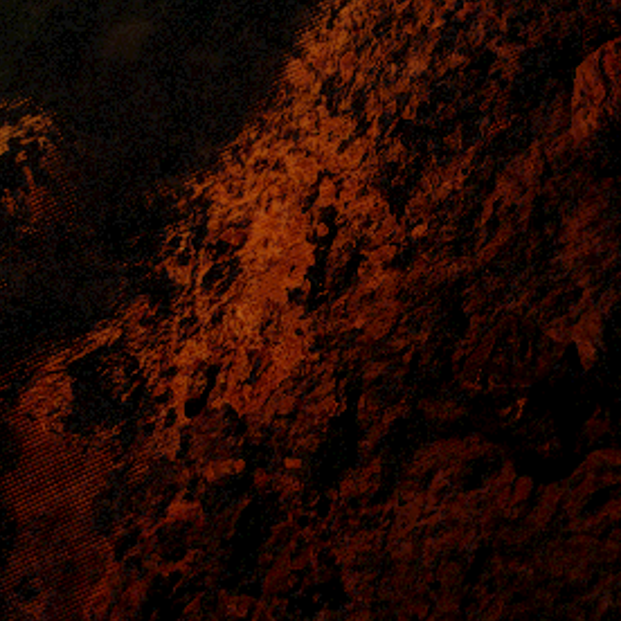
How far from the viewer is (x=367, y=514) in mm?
1386

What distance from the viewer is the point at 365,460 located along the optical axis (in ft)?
4.71

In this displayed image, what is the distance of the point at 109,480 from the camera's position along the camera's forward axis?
174cm

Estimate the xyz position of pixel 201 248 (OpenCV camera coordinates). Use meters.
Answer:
(-0.26, -0.16, 1.84)

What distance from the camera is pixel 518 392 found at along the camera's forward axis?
132cm

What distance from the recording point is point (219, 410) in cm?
166

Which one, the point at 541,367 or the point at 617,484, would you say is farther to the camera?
the point at 541,367

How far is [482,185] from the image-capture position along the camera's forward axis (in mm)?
1499

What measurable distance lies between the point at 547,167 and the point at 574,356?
41 centimetres

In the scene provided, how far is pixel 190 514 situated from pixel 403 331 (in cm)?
60

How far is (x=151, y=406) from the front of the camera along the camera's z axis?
1.76 meters

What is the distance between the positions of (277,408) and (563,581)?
69cm

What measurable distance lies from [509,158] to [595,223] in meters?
0.25

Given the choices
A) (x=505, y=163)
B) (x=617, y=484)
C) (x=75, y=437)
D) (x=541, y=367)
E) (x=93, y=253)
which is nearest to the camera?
(x=617, y=484)

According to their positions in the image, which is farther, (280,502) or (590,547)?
(280,502)

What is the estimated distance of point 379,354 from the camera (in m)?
1.50

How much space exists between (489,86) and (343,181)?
401 millimetres

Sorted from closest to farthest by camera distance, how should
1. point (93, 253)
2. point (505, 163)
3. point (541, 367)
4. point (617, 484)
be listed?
point (617, 484) → point (541, 367) → point (505, 163) → point (93, 253)

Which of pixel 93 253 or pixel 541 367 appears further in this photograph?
pixel 93 253

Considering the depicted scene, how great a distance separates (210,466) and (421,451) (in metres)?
0.49

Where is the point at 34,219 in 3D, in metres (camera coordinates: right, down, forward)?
(-0.72, -0.25, 2.03)

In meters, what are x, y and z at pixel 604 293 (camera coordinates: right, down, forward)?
(0.55, -0.03, 1.27)

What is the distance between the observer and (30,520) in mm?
1796
